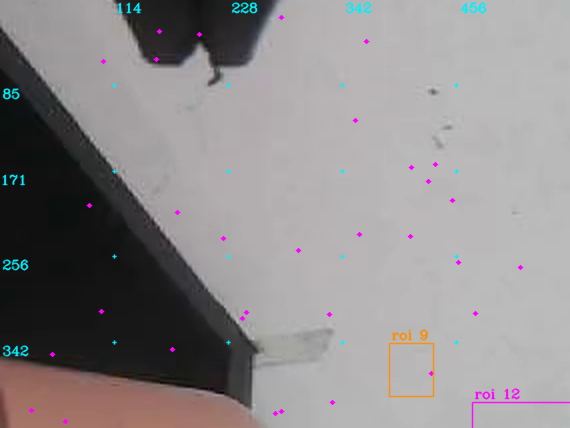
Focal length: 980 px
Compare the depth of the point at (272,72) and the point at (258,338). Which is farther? point at (258,338)
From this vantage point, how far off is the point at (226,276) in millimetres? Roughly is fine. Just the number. 459
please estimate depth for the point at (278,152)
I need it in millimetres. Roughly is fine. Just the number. 421
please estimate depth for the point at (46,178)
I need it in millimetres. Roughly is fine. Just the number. 402
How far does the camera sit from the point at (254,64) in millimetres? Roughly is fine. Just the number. 398
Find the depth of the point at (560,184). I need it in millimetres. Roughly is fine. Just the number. 430
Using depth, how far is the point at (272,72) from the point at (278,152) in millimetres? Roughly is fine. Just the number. 37
